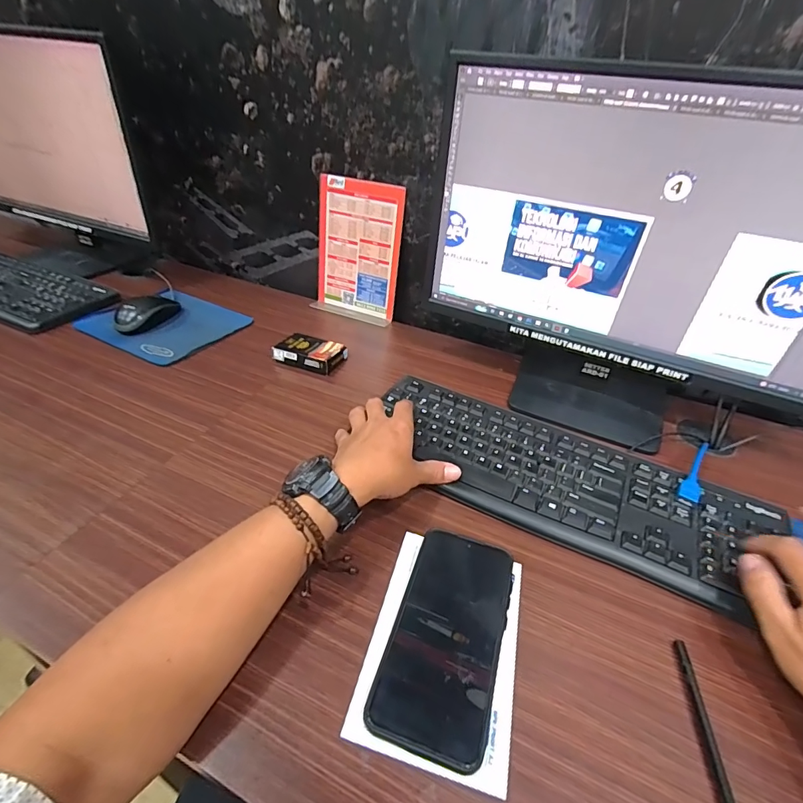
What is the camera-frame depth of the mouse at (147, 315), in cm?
67.2
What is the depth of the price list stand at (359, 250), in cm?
71.3
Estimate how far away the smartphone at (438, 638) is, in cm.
32.9
